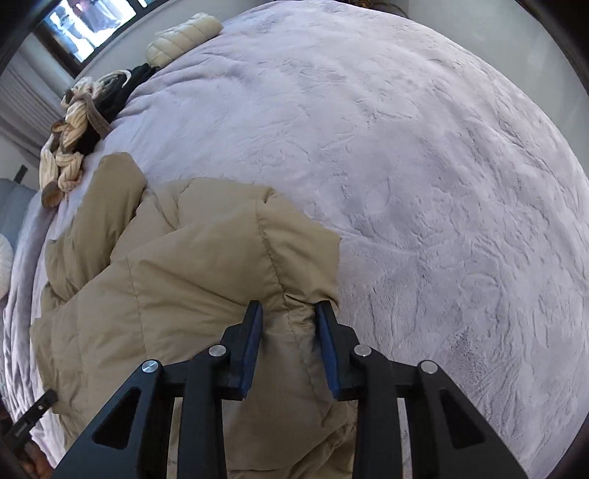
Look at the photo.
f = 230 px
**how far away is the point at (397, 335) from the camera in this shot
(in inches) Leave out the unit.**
4.5

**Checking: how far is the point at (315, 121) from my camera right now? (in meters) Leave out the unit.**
0.185

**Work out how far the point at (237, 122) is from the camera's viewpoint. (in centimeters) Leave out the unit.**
22.3

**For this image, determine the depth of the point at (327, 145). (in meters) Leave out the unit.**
0.171

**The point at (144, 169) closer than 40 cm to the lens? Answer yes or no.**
yes

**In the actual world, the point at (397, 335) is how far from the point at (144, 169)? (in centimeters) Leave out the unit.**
33.9

